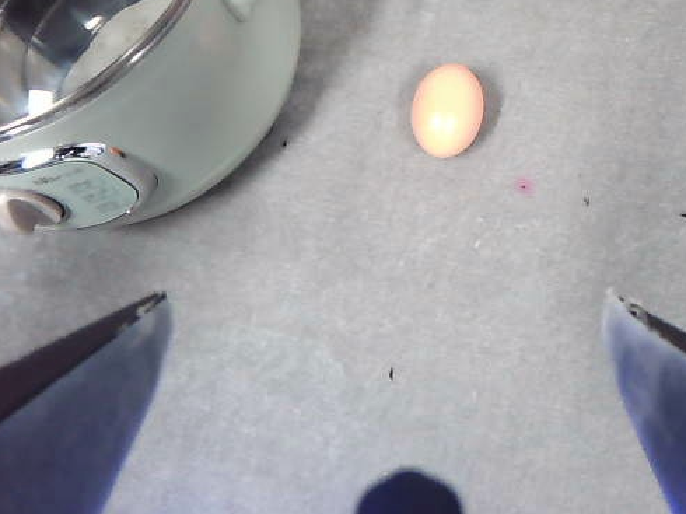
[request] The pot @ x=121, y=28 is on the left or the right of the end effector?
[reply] left
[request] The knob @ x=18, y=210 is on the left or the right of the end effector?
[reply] left
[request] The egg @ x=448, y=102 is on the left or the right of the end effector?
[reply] right
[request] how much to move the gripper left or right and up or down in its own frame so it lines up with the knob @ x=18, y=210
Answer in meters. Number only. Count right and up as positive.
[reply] [-0.196, -0.056]
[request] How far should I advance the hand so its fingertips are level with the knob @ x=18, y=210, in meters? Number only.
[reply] 0.185
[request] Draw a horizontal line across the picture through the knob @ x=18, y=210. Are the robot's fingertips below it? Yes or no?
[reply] yes
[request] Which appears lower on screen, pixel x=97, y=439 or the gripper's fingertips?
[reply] pixel x=97, y=439
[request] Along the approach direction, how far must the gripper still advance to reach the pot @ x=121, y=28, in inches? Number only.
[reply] 13.6
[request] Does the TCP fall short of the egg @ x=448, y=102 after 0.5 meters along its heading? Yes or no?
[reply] no
